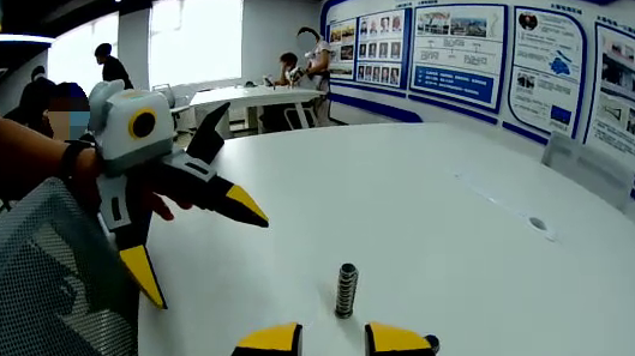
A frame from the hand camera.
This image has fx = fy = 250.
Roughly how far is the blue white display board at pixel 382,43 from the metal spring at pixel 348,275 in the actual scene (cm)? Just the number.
351.3
